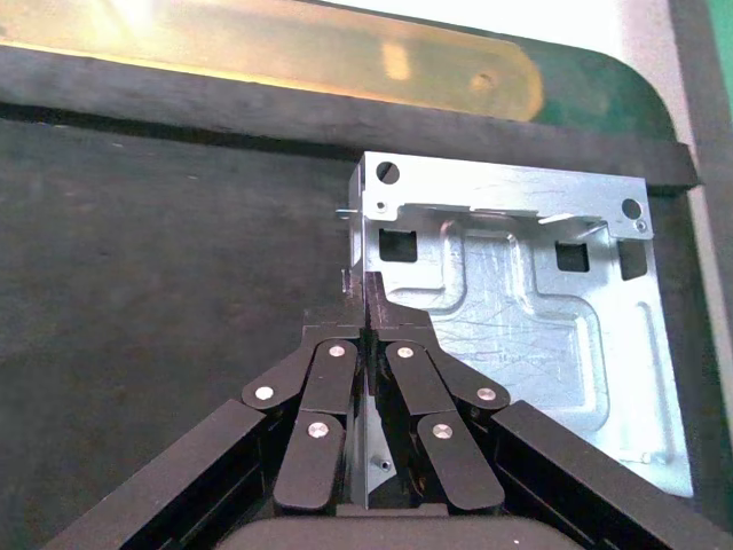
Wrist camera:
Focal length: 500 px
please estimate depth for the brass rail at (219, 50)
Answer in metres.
about 0.179 m
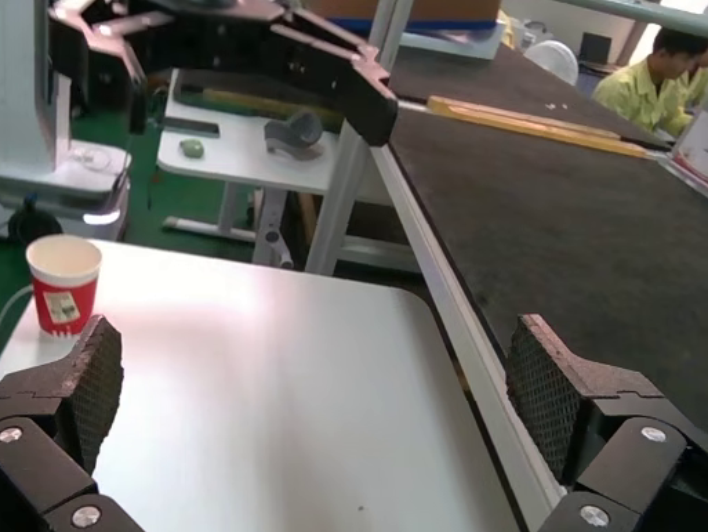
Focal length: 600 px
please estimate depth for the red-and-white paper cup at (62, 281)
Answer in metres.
about 0.664 m
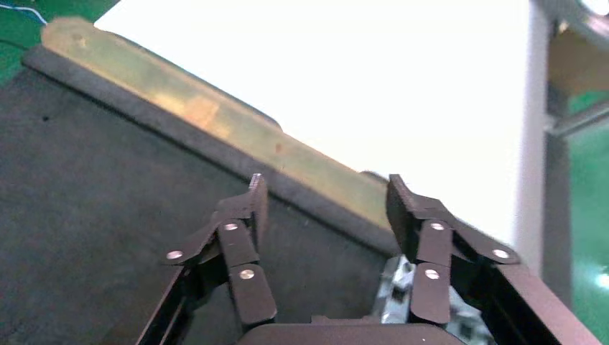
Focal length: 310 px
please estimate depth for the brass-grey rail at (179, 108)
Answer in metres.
about 0.265 m
